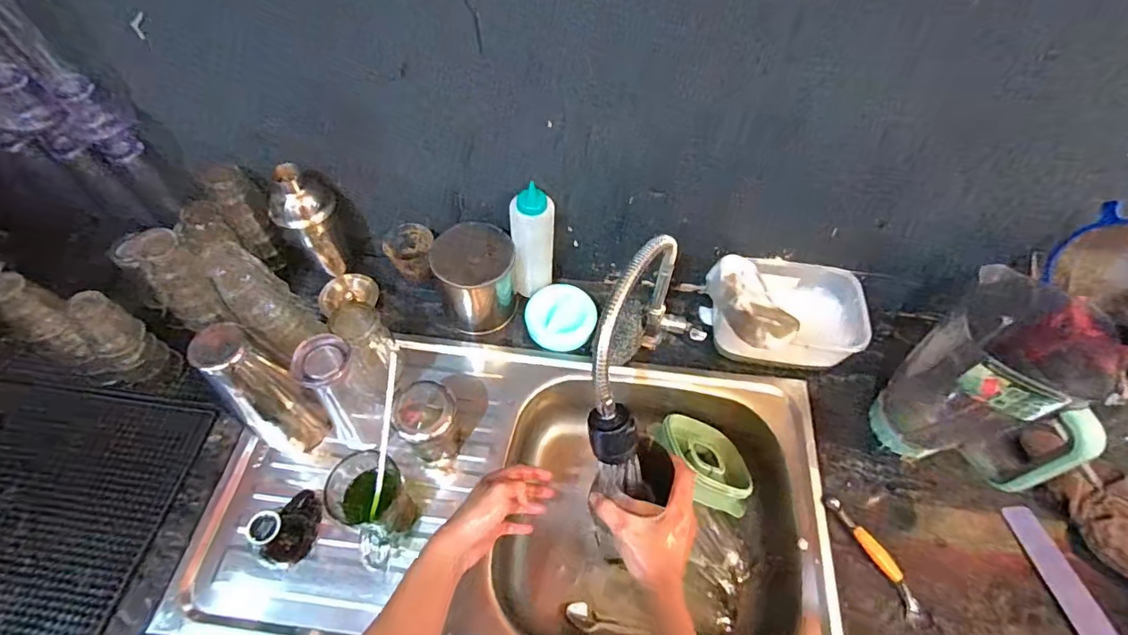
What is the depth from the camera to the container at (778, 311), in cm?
76.0
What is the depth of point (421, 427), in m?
0.617
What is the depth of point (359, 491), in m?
0.553
